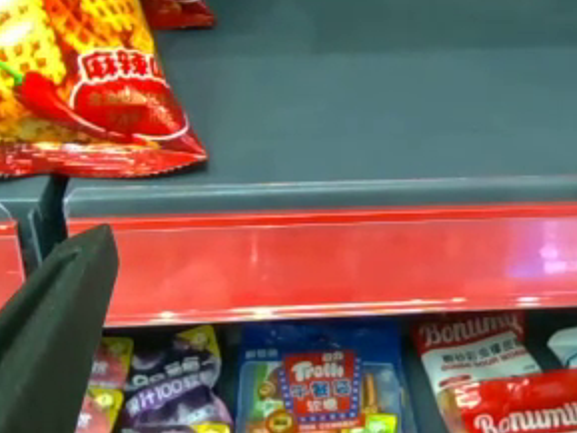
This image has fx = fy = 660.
The difference in camera distance, point (550, 92) minus point (422, 276), is 1.9in.
The front-to-back separation from point (160, 166) back to point (246, 50) is 2.9in.
The depth of point (176, 192) is 9.0in.
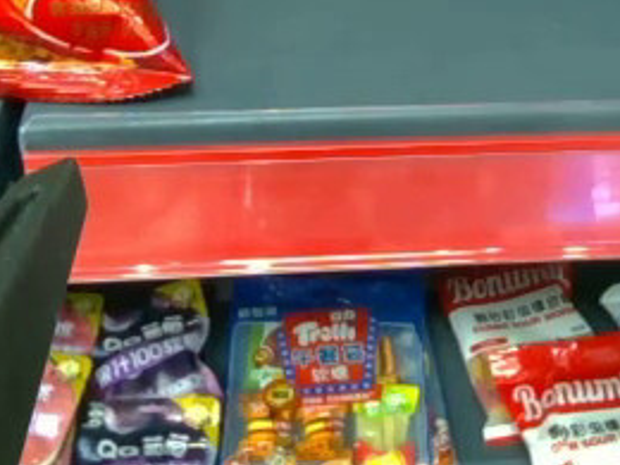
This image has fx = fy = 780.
The difference in camera distance, point (418, 25) minus point (397, 168), is 1.3in.
The front-to-back separation from point (134, 230) back to point (537, 397) is 13.4in.
The depth of point (528, 94) is 9.1in.
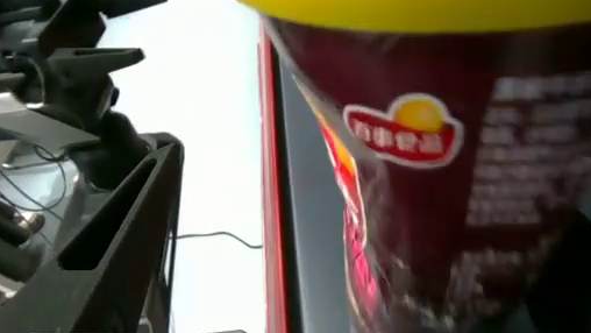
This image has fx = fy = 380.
The difference in camera distance, point (187, 61) minus point (99, 321), is 82.9in.
The front-to-back separation from point (304, 313) back to point (311, 127) is 3.5in.
The depth of point (293, 280) is 9.0in.
